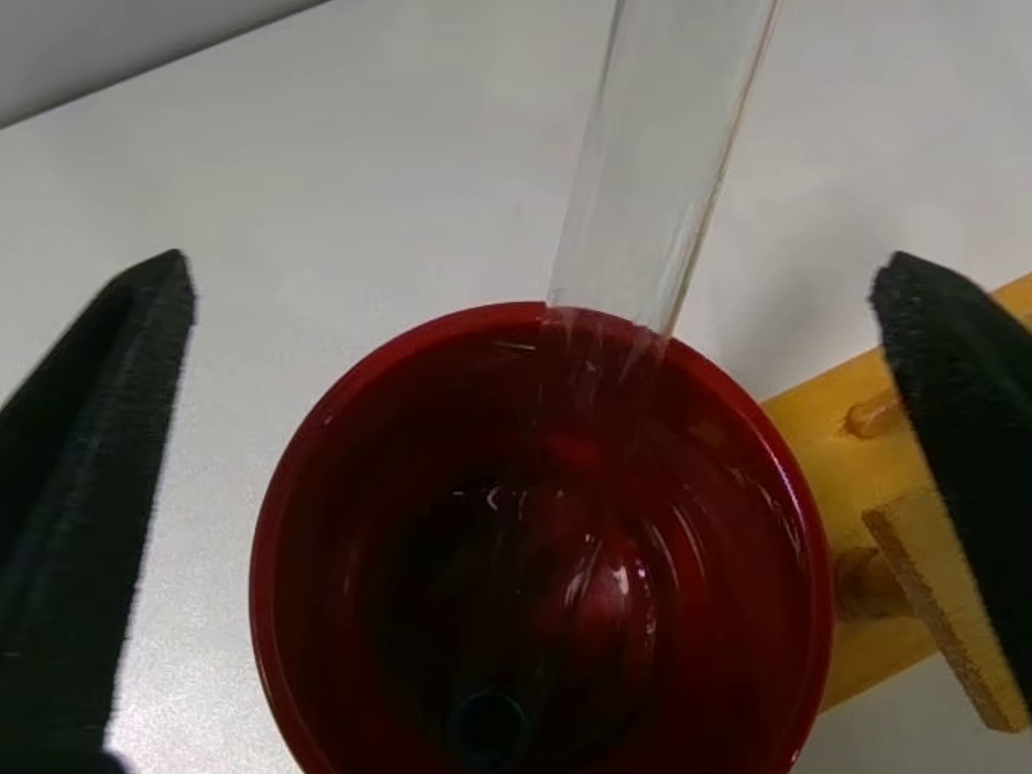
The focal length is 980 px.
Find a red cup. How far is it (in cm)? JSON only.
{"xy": [541, 592], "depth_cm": 21.1}
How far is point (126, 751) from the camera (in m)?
0.217
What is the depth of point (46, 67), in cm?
26.3
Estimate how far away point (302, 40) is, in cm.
28.1
